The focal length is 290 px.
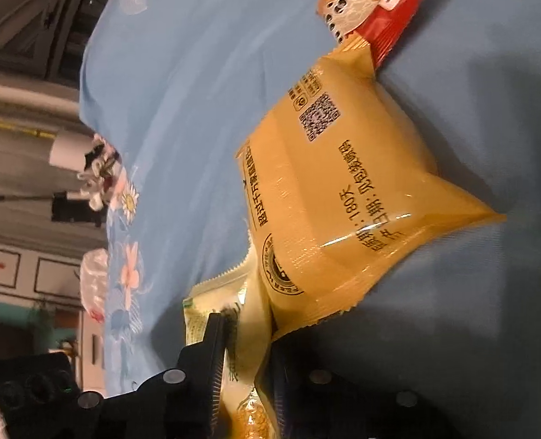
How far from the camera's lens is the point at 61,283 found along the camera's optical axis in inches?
71.29

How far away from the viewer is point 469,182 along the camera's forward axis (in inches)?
2.62

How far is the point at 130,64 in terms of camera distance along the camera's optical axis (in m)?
0.431

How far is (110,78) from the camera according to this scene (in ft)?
1.524

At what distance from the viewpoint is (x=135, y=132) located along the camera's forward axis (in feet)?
1.584

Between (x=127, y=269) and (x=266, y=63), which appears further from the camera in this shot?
(x=127, y=269)

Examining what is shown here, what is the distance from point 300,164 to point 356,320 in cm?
5.1

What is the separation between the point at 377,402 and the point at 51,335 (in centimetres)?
238.5

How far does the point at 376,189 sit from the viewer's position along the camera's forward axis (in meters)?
0.064

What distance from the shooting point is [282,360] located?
83 millimetres

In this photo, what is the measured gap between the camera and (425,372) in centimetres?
6.1

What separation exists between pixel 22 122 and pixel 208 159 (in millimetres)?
1297

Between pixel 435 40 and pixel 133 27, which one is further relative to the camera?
pixel 133 27

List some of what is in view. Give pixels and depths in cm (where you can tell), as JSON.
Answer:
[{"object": "small red pack", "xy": [377, 16]}, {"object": "orange-yellow pack", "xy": [345, 210], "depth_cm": 6.9}]

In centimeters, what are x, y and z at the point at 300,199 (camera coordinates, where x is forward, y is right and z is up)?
(8.1, 0.9, 0.6)

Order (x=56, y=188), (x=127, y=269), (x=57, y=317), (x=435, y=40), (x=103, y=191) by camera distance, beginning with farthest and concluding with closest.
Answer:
(x=57, y=317), (x=56, y=188), (x=103, y=191), (x=127, y=269), (x=435, y=40)

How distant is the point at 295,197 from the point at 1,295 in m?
2.533

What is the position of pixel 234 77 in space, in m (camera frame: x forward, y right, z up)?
(0.214, -0.027, 0.118)
